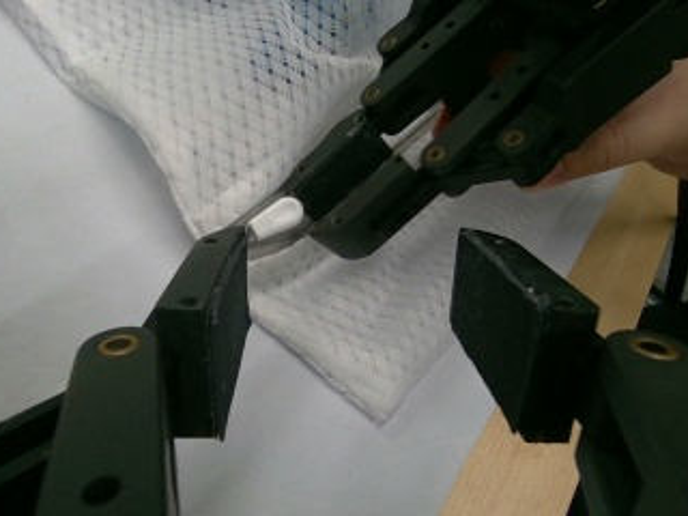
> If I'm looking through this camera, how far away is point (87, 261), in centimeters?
15.1cm.
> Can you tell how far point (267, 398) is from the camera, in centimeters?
15.1cm.
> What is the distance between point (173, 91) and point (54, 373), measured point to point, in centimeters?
11.1cm.
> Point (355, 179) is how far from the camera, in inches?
6.9in.
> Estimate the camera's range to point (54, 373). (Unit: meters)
0.131m.
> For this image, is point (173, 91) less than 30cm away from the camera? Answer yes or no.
Yes.
